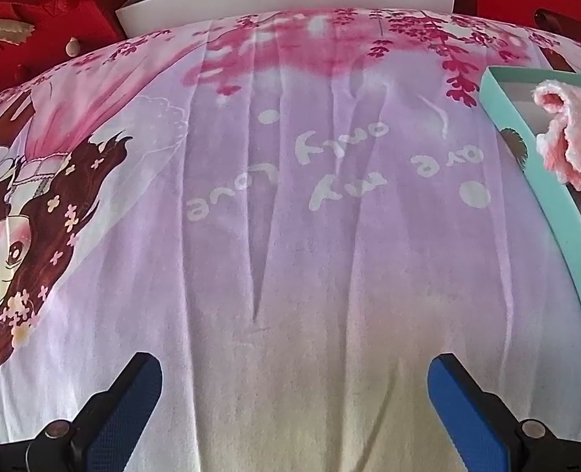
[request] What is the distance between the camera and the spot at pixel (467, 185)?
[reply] 17.1 cm
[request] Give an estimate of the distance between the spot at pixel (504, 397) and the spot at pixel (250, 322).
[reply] 11.5 cm
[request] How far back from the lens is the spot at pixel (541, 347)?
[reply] 12.1 cm
